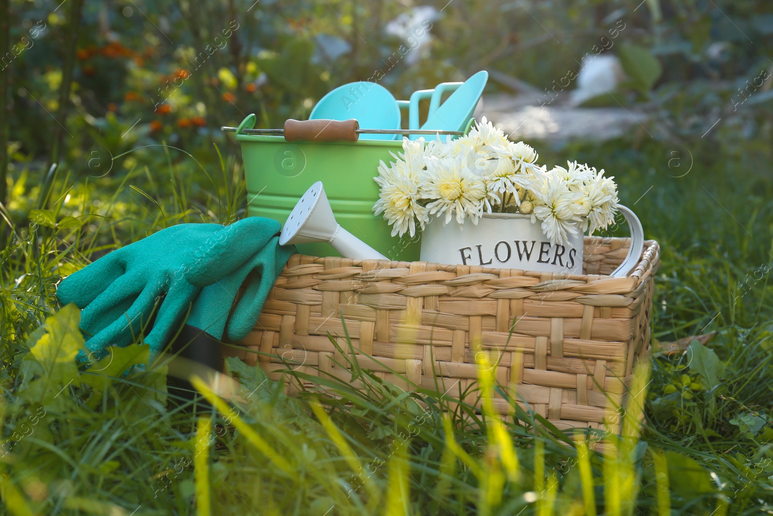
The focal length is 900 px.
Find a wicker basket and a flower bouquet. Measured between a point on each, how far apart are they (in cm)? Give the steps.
Wicker basket: pixel (462, 317), depth ≈ 81.1 cm
Flower bouquet: pixel (494, 197), depth ≈ 83.0 cm
Gap in the image plane ≈ 11.4 cm
Depth gap = 83.0 - 81.1 = 1.9 cm
Total distance = sqrt(gap in the image plane^2 + depth gap^2) = sqrt(11.4^2 + 1.9^2) = 11.6 cm
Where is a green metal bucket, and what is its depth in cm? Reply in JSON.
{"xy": [338, 179], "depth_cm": 88.4}
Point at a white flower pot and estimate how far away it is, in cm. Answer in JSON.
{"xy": [514, 244], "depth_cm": 84.6}
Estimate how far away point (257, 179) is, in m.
0.913
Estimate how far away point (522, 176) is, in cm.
84.1
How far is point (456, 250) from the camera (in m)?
0.855
